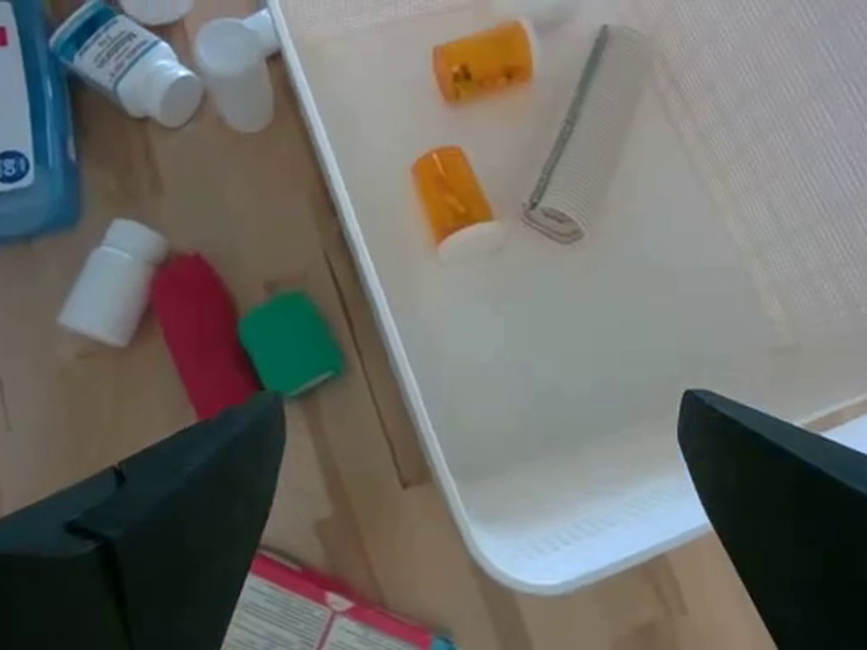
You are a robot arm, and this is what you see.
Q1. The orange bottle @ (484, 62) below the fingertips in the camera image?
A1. no

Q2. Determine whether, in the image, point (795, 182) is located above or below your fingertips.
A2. above

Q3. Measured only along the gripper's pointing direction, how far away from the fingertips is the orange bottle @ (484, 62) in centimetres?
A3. 34.8

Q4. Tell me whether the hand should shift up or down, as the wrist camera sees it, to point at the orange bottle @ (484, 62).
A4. up

